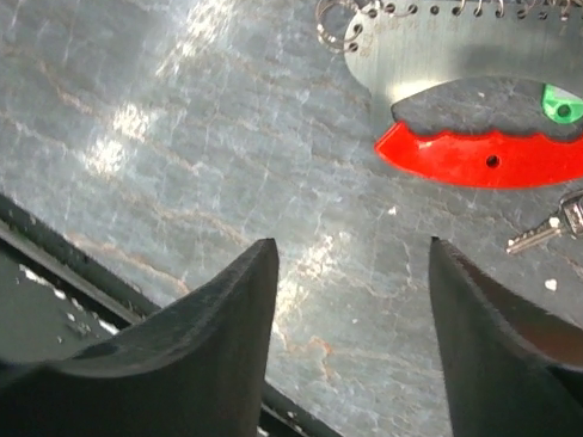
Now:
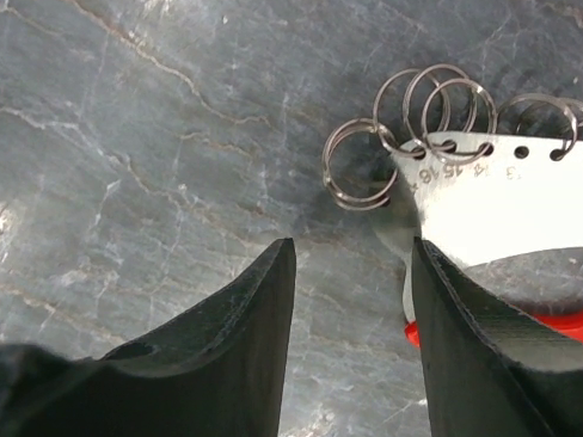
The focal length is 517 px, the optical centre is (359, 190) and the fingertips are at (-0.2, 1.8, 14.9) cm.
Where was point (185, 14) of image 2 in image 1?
out of view
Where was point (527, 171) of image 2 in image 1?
[439, 23]
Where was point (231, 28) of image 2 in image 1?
out of view
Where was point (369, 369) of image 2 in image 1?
[352, 183]
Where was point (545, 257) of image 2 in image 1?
[461, 91]
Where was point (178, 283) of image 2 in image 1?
[225, 116]
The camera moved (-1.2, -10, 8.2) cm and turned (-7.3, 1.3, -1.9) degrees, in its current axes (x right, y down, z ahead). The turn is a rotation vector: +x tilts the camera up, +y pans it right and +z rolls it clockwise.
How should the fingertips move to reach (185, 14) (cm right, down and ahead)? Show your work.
Same point in image 1: out of view, so can't triangulate
Depth by eye: about 13.3 cm
Right of the camera = (x - centre x) * depth / focal length = (185 - 359) * 13.3 / 517 = -4.5 cm
Down from the camera = (y - centre y) * depth / focal length = (14 - 190) * 13.3 / 517 = -4.5 cm
From the fingertips = (right, down, depth) - fingertips = (-4.5, -4.5, 13.3) - (-0.2, 1.8, 14.9) = (-4.3, -6.3, -1.6) cm
Would the fingertips close on that exact spot? no
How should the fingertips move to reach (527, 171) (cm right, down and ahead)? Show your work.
Same point in image 1: (439, 23)
Lens distortion: small
Corrected for the turn = (439, 23) rotated by (7.3, -1.3, 1.9) degrees = (438, -50)
Parallax in y = -50 - 171 = -221 px
Pixels from centre = -50 - 190 = -240 px
Depth = (focal length * move down - pixels from centre * move ahead) / parallax = (517 * (-10) - (-240) * 8.2) / (-221) = (-5170 - (-1968)) / (-221) = -3202 / (-221) = 14.5 cm
Right of the camera = (x - centre x) * depth / focal length = (527 - 359) * 14.5 / 517 = 4.7 cm
Down from the camera = (y - centre y) * depth / focal length = (171 - 190) * 14.5 / 517 = -0.5 cm
From the fingertips = (right, down, depth) - fingertips = (4.7, -0.5, 14.5) - (-0.2, 1.8, 14.9) = (4.9, -2.3, -0.4) cm
Would the fingertips close on that exact spot? maybe
